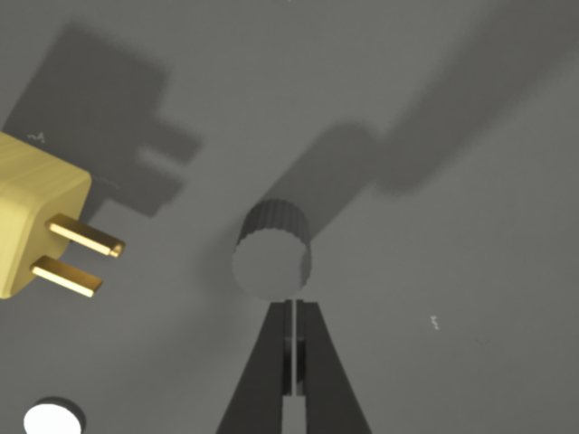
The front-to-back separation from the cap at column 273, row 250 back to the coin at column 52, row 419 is 5 centimetres.
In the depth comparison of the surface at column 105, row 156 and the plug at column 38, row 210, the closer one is the plug at column 38, row 210.
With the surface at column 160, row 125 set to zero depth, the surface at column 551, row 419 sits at 3 centimetres.
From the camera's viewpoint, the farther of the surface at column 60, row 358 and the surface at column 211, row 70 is the surface at column 60, row 358.
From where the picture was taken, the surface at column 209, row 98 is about 12 centimetres away.
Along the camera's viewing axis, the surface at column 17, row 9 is 11 centimetres out.
